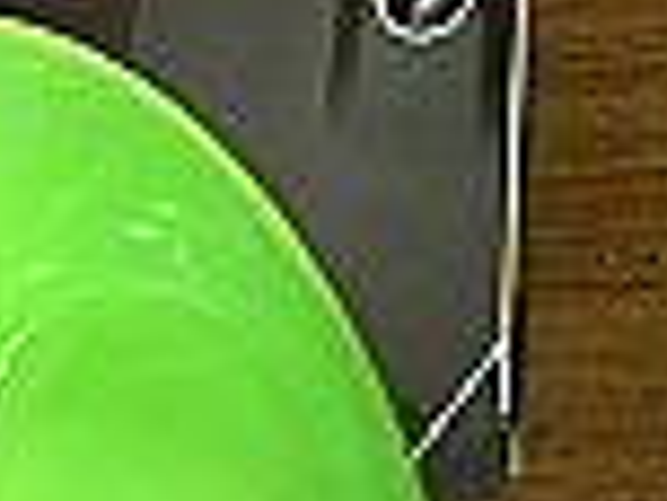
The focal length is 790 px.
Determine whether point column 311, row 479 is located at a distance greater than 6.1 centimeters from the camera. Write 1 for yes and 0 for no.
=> 1
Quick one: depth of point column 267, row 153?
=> 44.6 centimeters
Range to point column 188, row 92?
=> 46.5 centimeters
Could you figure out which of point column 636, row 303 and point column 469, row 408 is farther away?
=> Point column 636, row 303
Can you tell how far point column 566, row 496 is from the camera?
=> 65.7 centimeters
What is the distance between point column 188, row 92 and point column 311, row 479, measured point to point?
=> 36.1 centimeters
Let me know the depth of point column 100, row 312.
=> 16.6 centimeters
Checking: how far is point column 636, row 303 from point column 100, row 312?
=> 60.4 centimeters
